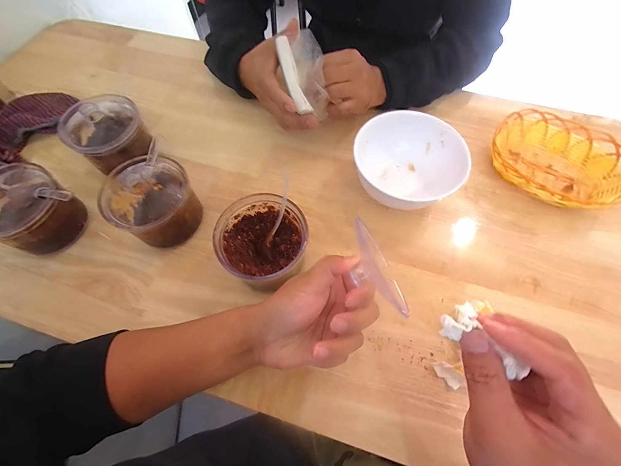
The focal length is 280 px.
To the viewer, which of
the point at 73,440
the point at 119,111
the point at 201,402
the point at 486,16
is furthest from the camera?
the point at 201,402

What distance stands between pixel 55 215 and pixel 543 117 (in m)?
0.694

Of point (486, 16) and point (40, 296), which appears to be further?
point (486, 16)

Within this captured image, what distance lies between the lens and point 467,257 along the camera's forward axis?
38.9 centimetres

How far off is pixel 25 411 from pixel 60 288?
185 millimetres

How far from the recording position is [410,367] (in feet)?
1.075

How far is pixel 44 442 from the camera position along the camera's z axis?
9.36 inches

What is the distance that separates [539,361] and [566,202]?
1.092ft

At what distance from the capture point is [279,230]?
357 millimetres

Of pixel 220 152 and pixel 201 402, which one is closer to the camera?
pixel 220 152

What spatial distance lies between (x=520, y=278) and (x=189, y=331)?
0.408m

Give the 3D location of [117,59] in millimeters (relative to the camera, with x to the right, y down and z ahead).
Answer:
(-406, -364, 597)

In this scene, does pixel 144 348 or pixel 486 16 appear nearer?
pixel 144 348

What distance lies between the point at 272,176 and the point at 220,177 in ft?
0.263

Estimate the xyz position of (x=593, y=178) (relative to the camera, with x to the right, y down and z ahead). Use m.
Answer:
(0.421, -0.081, 0.424)

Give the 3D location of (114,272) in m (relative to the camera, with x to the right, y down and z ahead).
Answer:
(-0.263, 0.052, 0.382)

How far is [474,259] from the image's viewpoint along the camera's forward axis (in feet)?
1.270

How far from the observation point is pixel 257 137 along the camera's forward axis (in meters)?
0.494

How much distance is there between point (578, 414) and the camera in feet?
0.520

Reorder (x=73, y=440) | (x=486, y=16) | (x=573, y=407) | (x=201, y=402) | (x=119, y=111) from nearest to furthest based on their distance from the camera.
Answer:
(x=573, y=407)
(x=73, y=440)
(x=119, y=111)
(x=486, y=16)
(x=201, y=402)

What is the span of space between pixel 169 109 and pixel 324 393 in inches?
21.16

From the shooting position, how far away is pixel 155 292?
368 mm

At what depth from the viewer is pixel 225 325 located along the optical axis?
10.90 inches
